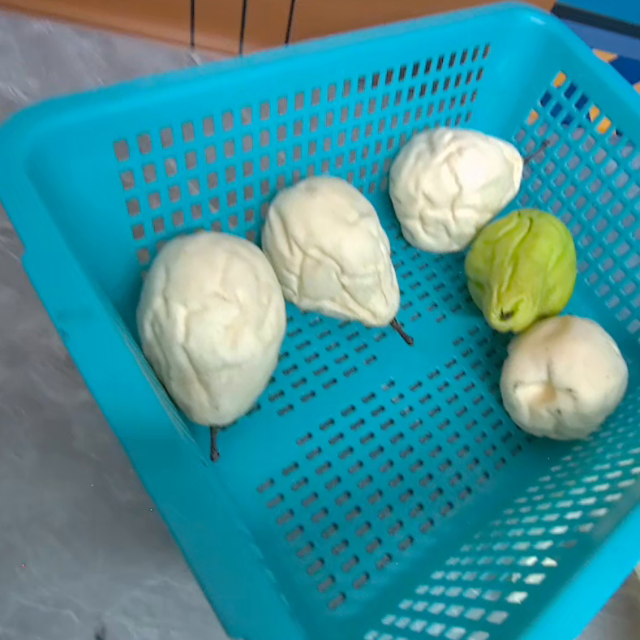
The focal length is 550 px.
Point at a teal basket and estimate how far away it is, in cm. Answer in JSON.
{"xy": [406, 548], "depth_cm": 28.1}
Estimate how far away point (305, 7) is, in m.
0.418
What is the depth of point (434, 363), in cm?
33.7
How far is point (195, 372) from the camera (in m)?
0.245
